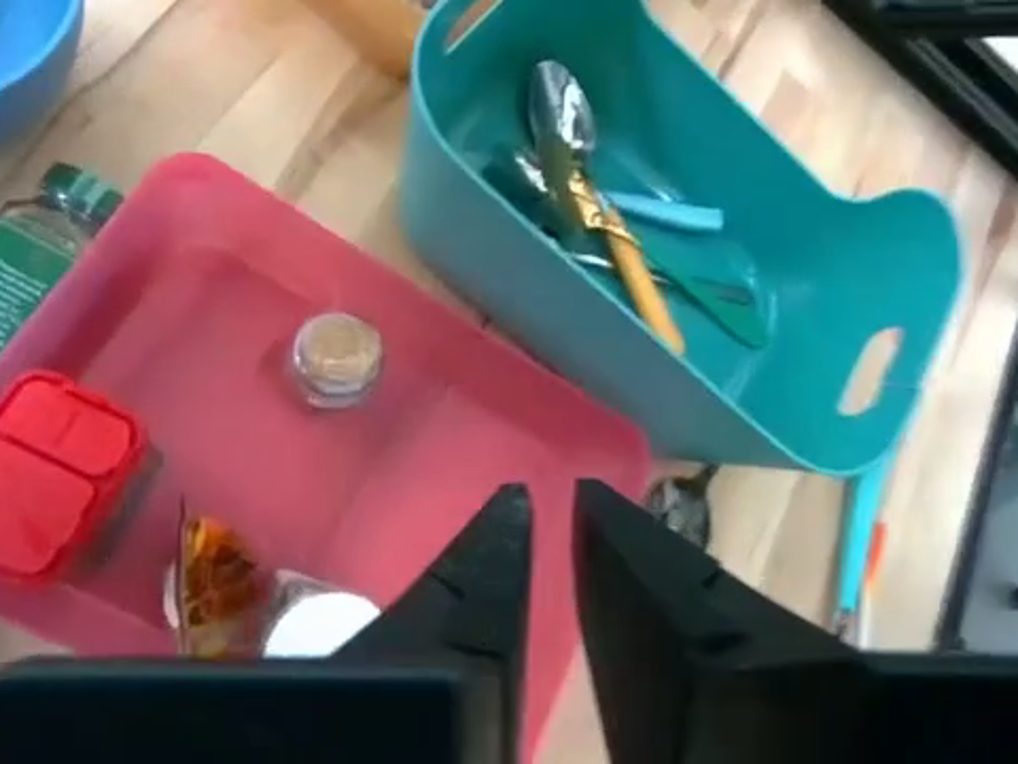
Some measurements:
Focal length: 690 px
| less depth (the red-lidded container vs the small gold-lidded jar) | The red-lidded container |
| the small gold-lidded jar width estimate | 39 millimetres |
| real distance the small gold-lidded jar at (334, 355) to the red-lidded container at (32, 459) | 114 millimetres |
